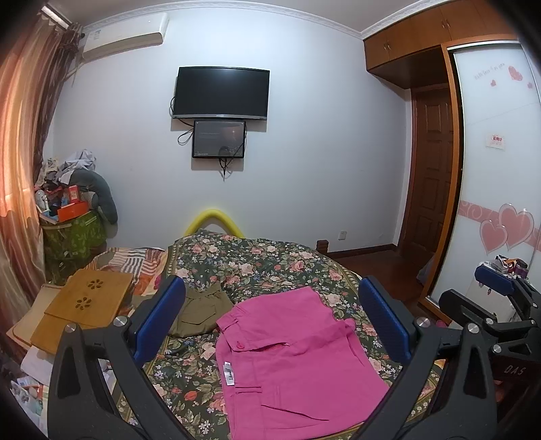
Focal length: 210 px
Input: From the camera, how far is point <206, 291>?
Output: 0.67m
Input: From the camera, how far is point <289, 393>?
Output: 0.27m
Input: From the camera, how far is point <337, 318>?
Output: 0.52m
